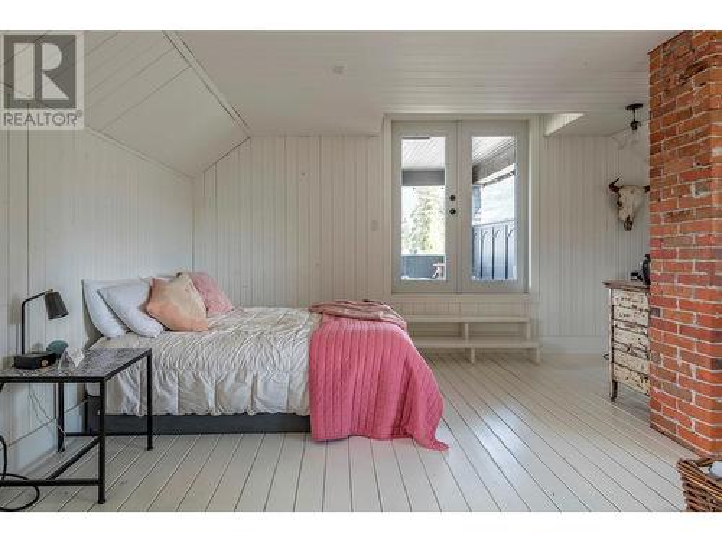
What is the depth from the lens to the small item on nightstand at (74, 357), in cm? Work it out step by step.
Opposite edges: (60, 357), (84, 357)
Physical size across the view ≈ 11.9 cm
Size in the image = 84 − 60 = 24 px
Focal length ≈ 460 px
Distance = focal length × physical size / size in the image = 460 × 11.9 / 24 = 228.1 cm
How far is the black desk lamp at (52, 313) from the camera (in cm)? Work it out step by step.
Opposite edges: (49, 289), (38, 368)
Physical size across the view ≈ 39.2 cm
Size in the image = √((49 − 38)² + (368 − 289)²) = 80 px
Distance = focal length × physical size / size in the image = 460 × 39.2 / 80 = 225.4 cm
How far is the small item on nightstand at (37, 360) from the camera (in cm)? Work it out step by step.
Opposite edges: (12, 362), (56, 360)
Physical size across the view ≈ 20.3 cm
Size in the image = √((56 − 12)² + (362 − 360)²) = 44 px
Distance = focal length × physical size / size in the image = 460 × 20.3 / 44 = 212.2 cm
